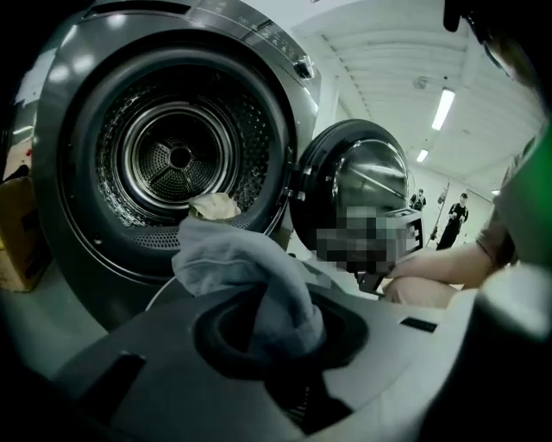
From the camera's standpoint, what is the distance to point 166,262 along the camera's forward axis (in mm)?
200

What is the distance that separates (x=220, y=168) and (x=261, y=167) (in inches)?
10.15

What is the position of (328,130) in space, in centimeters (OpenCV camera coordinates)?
(13.0, -22.3, 27.6)

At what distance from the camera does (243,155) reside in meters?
0.629

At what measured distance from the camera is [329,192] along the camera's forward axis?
0.291 meters

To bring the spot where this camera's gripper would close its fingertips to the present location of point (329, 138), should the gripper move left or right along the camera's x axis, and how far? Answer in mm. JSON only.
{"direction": "right", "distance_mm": 123}

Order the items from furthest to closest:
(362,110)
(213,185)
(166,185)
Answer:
(362,110)
(213,185)
(166,185)

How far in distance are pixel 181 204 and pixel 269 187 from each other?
0.495 m

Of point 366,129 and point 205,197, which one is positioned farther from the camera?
point 205,197

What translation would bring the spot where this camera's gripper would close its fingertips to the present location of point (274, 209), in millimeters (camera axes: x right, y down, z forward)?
(-12, -82, 249)

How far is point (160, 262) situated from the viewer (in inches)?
7.55

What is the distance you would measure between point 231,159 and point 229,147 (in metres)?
0.064

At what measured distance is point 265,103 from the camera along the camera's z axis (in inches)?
8.52

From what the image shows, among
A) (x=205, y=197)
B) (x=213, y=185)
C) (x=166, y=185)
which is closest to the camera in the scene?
(x=205, y=197)

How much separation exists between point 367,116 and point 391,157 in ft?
12.398

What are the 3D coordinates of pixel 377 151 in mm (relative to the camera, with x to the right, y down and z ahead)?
(276, -186, 278)

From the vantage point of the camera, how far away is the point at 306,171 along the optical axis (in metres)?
0.304

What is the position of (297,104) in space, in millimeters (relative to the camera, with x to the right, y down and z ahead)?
(53, -280, 251)

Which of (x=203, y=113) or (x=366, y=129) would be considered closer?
(x=366, y=129)

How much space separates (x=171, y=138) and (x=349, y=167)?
2.270 ft

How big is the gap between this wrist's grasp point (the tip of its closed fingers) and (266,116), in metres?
0.305

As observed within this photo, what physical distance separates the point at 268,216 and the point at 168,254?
0.251 m

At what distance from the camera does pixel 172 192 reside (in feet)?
1.690

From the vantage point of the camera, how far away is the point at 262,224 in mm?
354

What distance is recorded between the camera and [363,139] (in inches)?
10.60

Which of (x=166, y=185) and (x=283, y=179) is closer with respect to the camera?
(x=283, y=179)
